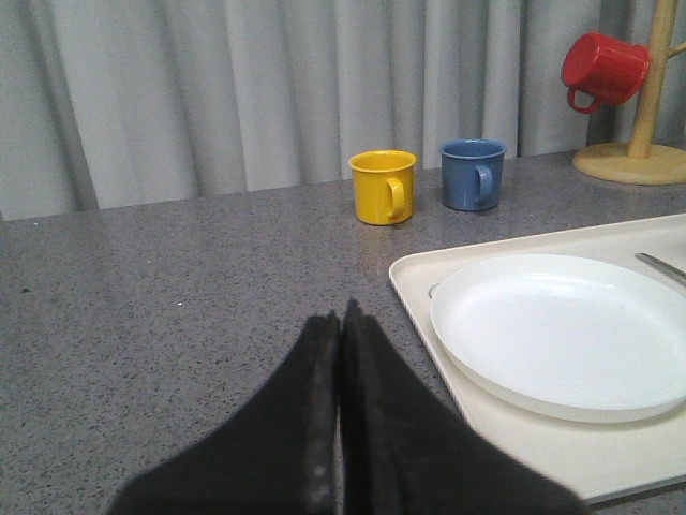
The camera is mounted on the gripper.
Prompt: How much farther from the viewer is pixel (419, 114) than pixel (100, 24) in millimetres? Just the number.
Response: 142

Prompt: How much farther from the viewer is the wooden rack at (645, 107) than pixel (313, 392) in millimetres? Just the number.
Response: 612

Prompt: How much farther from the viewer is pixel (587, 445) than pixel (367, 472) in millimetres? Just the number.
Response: 223

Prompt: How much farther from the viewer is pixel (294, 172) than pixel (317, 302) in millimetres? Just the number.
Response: 289

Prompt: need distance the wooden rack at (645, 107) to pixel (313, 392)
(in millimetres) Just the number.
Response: 756

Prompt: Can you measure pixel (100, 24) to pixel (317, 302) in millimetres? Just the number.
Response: 441

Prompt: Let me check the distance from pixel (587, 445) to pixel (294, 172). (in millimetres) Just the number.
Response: 540

